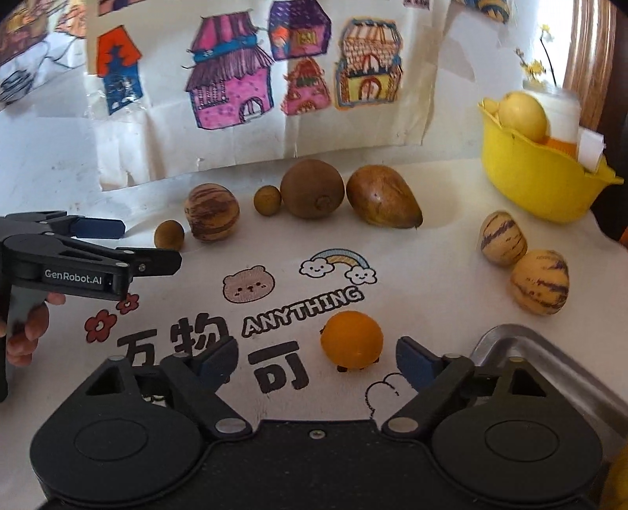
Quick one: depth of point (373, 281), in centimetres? 22.6 cm
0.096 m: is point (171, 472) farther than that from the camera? no
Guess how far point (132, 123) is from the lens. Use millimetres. 199 mm
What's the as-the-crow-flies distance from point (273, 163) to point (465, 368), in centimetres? 26.7 cm
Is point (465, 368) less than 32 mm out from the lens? no
